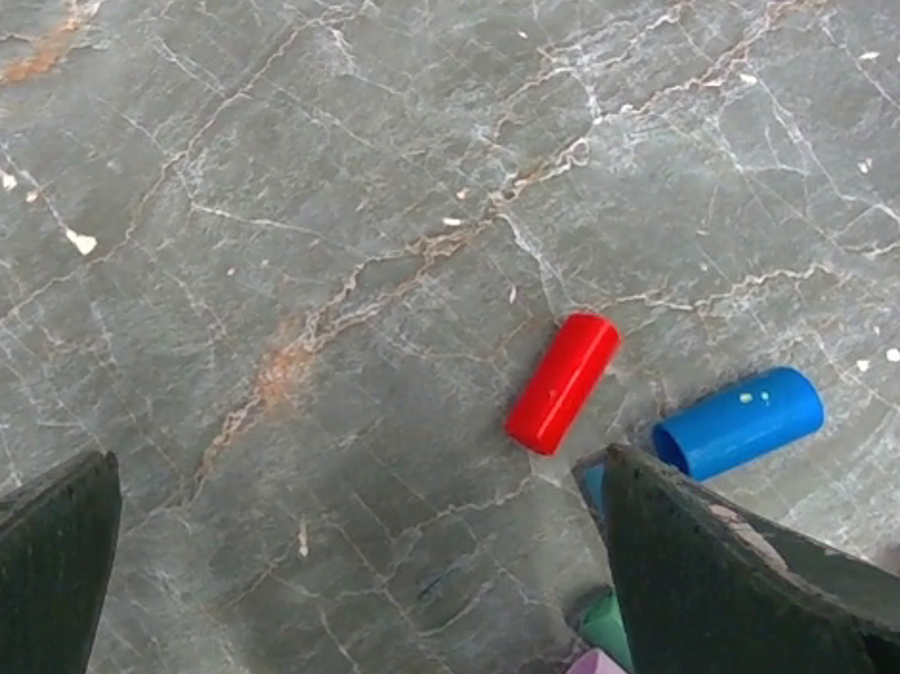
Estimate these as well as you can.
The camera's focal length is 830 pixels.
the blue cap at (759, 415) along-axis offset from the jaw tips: 1.7 centimeters
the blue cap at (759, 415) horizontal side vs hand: right
